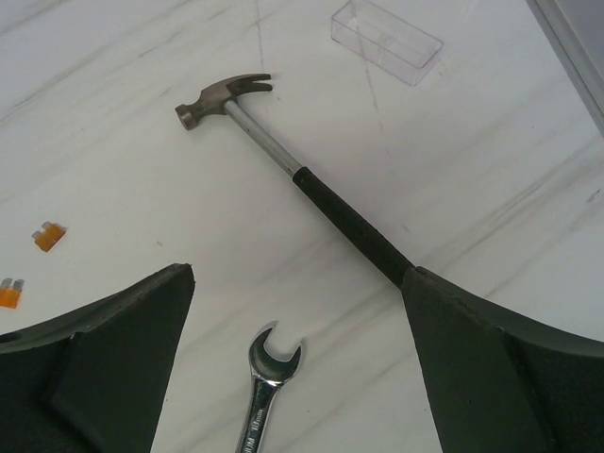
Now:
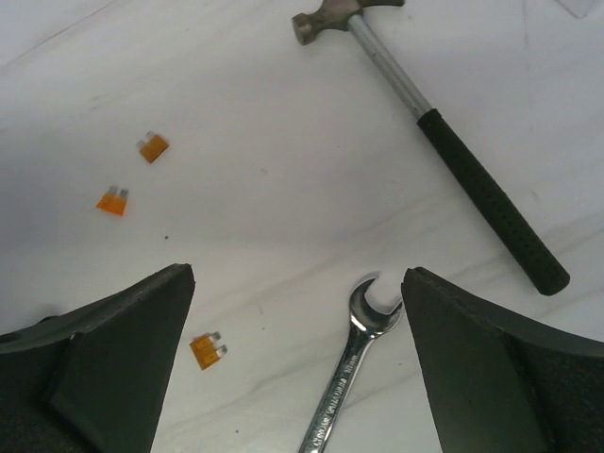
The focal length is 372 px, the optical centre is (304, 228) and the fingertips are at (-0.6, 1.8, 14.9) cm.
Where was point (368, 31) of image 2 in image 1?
[241, 112]
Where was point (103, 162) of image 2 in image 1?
out of view
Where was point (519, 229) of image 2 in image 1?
[393, 259]
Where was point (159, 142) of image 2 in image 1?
[55, 231]
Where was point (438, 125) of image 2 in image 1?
[309, 180]
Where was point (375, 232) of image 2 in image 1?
[268, 284]
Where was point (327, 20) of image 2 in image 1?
[205, 107]
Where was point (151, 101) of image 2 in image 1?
[48, 194]
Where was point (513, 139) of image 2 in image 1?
[379, 183]
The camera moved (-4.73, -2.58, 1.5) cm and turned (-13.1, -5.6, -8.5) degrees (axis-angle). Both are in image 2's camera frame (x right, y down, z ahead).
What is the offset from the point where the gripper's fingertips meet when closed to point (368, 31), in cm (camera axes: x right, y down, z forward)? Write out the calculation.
In image 1: (241, 112)
Lens distortion: small
With the camera's turn undone = (241, 112) rotated by (13.1, 5.6, 8.5) degrees = (299, 5)
Disparity in x = 299 - 368 = -69 px
Pixels from centre = 299 - 304 = -5 px
Depth = (focal length · move right - pixels from centre · move ahead) / disparity = (372 · (-4.73) - (-5) · 1.5) / (-69) = (-1759.56 - (-7.5)) / (-69) = -1752.06 / (-69) = 25.4 cm
Right of the camera ≈ 4.4 cm
Down from the camera ≈ -13.6 cm
From the fingertips = (right, down, depth) - fingertips = (4.4, -13.6, 25.4) - (-0.6, 1.8, 14.9) = (5.0, -15.4, 10.5) cm
Between the fingers? no
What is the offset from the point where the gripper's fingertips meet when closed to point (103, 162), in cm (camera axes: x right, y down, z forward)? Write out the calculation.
In image 1: out of view, so can't triangulate
Estimated depth ≈ 26.8 cm
Right of the camera ≈ -14.7 cm
Down from the camera ≈ -4.8 cm
From the fingertips = (right, down, depth) - fingertips = (-14.7, -4.8, 26.8) - (-0.6, 1.8, 14.9) = (-14.1, -6.6, 11.9) cm
Between the fingers? no
